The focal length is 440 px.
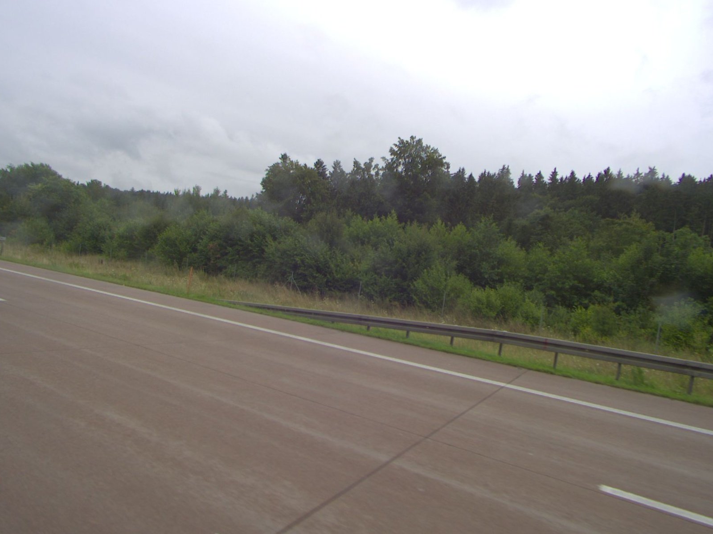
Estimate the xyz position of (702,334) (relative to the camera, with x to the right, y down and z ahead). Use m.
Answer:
(17.19, 3.24, 22.11)

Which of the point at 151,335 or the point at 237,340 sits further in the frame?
the point at 237,340

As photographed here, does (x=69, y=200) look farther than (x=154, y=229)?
Yes

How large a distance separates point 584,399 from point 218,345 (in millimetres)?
6583

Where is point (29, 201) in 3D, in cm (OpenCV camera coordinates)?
(-4508, -861, 5987)

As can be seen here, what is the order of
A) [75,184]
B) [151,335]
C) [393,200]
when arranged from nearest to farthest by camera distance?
1. [151,335]
2. [393,200]
3. [75,184]

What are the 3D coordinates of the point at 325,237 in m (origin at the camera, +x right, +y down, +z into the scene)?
(-2.24, -2.03, 31.67)

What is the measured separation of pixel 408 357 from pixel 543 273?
25.6 meters

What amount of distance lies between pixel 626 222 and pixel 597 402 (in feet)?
253

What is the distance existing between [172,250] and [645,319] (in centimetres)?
3459

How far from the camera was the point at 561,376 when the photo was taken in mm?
10081

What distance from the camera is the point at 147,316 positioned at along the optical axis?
10619mm

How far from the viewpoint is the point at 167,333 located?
863 cm

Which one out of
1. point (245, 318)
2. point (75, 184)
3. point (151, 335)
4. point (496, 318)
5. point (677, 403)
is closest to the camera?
point (151, 335)

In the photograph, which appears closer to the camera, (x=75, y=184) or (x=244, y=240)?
(x=244, y=240)

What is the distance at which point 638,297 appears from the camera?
29.2m

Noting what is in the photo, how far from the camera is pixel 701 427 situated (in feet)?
22.0

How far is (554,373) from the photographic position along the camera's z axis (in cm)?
1026

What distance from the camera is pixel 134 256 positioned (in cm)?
4472

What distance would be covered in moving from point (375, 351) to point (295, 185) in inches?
2721

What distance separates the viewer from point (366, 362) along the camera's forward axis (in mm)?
8404

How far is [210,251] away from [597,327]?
28.3 meters

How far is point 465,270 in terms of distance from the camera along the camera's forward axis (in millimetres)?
32932
